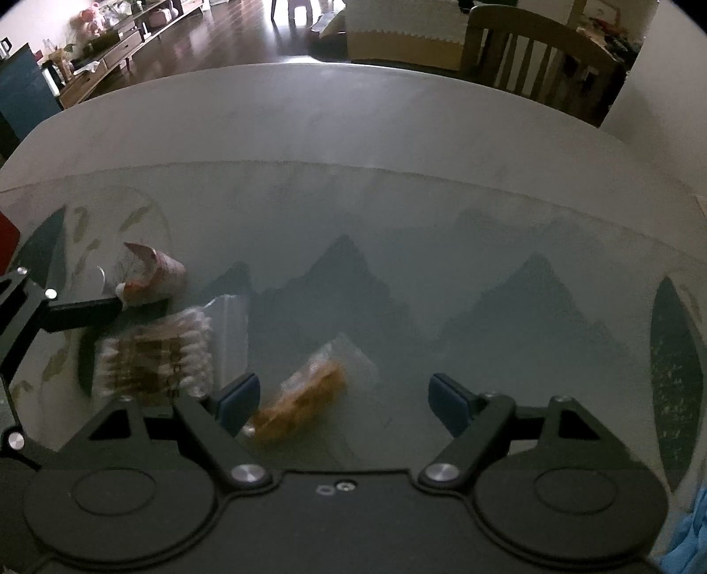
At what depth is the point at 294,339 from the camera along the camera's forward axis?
179 mm

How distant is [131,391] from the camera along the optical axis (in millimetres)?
144

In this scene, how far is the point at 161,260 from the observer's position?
16.5cm

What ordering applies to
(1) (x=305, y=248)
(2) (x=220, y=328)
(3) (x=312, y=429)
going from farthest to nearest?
(1) (x=305, y=248) → (2) (x=220, y=328) → (3) (x=312, y=429)

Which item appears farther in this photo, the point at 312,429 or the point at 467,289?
the point at 467,289

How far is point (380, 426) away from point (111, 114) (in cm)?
46.6

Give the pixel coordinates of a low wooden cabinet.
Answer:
(112, 52)

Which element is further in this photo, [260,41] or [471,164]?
[260,41]

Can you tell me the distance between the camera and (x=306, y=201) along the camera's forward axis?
217 millimetres

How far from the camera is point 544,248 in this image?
204mm

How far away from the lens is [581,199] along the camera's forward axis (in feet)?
0.744

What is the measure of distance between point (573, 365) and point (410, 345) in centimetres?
11.1

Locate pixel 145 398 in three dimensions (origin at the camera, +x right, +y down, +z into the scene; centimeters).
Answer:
(-10.6, 5.0, 14.4)

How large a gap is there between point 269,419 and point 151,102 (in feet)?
1.271

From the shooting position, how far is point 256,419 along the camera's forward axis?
5.72 inches

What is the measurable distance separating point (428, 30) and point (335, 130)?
150.3 cm

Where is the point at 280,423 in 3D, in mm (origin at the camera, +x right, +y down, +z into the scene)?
(-31, 57, 146)

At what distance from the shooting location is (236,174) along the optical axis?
0.755 ft
